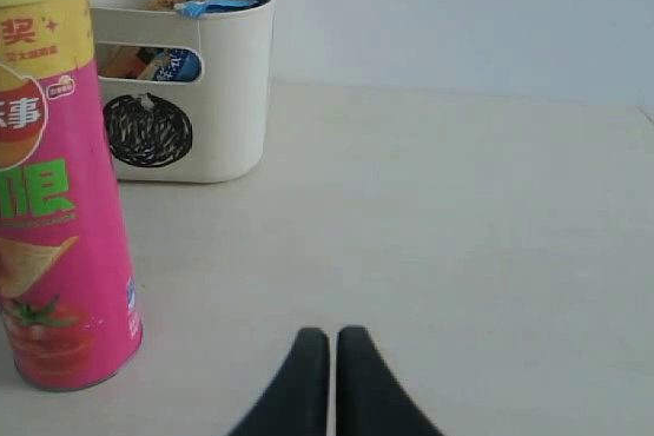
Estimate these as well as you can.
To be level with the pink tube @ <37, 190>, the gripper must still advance 12.9 centimeters.
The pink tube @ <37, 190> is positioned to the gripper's left.
